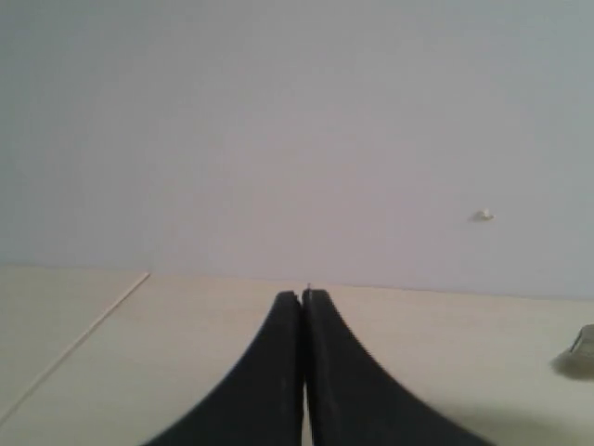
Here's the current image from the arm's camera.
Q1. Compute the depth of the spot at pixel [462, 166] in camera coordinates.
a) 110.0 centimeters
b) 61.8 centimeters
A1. b

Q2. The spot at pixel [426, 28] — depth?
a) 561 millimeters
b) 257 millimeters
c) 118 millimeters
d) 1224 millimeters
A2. a

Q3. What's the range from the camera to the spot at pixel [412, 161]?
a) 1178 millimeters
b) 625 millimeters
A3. b

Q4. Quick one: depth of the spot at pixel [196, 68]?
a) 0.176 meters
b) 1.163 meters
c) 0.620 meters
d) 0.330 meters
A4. c

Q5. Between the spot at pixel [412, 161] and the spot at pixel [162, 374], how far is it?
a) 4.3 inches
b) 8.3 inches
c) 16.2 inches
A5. c

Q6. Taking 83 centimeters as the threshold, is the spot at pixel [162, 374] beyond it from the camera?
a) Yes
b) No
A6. b

